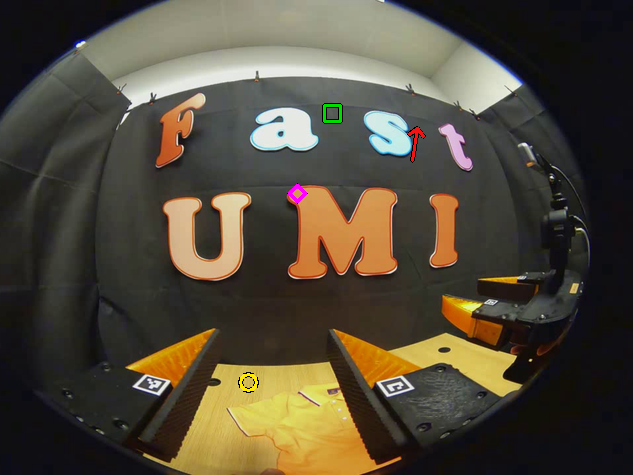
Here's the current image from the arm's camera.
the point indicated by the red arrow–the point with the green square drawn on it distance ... 0.395m.
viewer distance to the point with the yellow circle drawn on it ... 0.507m.
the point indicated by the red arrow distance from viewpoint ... 0.750m.
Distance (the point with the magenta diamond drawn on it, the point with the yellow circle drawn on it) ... 0.728m.
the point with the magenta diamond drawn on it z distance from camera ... 0.654m.
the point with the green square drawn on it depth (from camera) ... 0.703m.
